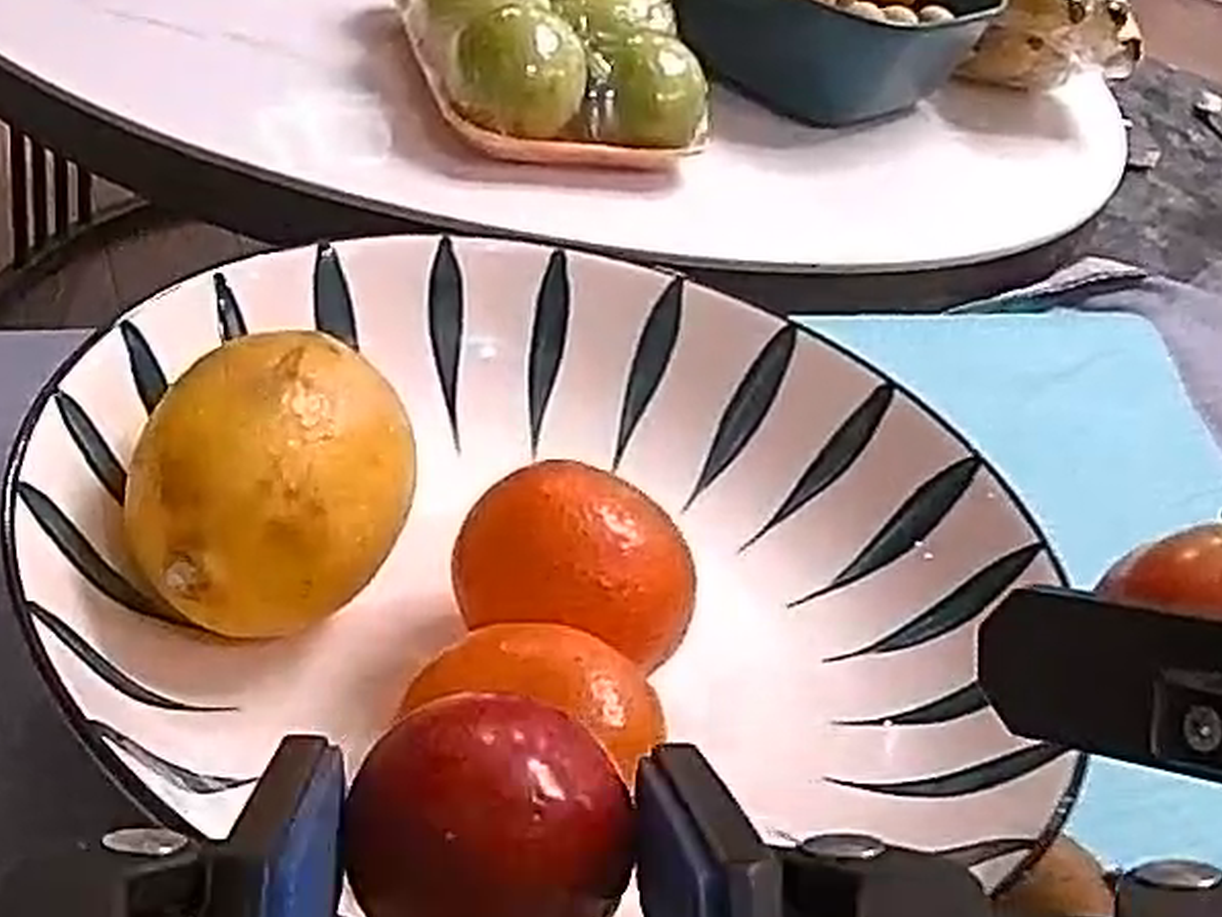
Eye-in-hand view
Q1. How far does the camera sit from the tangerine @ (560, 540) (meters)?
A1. Roughly 0.238 m from the viewpoint.

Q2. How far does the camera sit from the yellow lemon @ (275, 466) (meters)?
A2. Roughly 0.233 m from the viewpoint.

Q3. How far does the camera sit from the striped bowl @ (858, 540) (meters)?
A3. Roughly 0.296 m from the viewpoint.

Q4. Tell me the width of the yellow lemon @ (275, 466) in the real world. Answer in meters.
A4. About 0.043 m across.

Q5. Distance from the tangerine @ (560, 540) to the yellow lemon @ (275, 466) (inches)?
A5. approx 1.8 in

